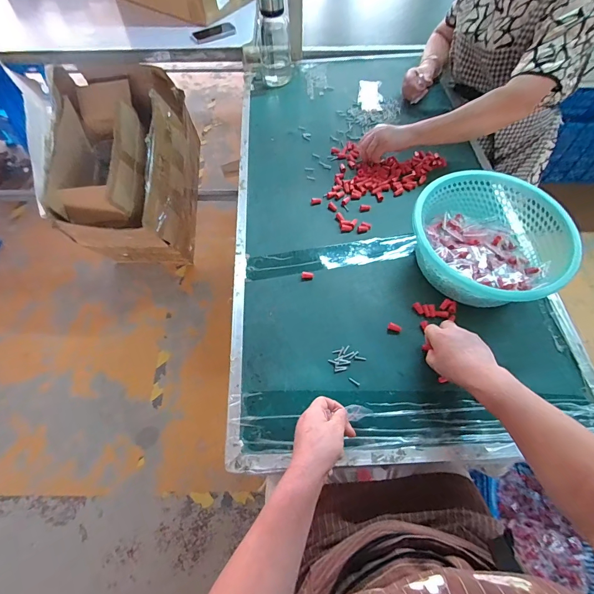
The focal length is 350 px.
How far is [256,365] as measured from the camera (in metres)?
0.60

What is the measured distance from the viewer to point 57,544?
3.469 ft

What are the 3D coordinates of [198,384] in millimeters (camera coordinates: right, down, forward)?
(-379, 339, 1311)

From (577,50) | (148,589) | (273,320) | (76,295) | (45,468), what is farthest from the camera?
(76,295)

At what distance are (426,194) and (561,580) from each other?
1.19m

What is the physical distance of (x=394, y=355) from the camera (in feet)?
1.99

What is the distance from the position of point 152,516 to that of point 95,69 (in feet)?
5.35

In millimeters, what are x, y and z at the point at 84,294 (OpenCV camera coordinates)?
(-996, -9, 1615)

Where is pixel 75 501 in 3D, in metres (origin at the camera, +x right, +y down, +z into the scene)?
(-0.750, 0.694, 1.132)

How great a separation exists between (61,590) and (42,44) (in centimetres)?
230.2

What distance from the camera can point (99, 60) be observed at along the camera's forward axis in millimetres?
1333

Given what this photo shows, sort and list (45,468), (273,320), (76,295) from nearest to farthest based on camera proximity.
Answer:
(273,320)
(45,468)
(76,295)

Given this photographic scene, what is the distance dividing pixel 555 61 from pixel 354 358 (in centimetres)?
72.9

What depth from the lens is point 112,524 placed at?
1.10 m

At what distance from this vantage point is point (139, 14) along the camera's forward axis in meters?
1.37

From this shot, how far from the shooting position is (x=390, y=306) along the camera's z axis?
656 mm

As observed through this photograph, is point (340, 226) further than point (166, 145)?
No

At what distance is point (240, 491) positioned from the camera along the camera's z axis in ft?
3.77

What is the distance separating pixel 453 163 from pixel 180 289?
1179mm

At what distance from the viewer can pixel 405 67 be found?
3.601 ft

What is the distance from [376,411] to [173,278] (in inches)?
50.14

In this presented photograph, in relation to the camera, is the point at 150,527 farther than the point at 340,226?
Yes

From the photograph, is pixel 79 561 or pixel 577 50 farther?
pixel 79 561
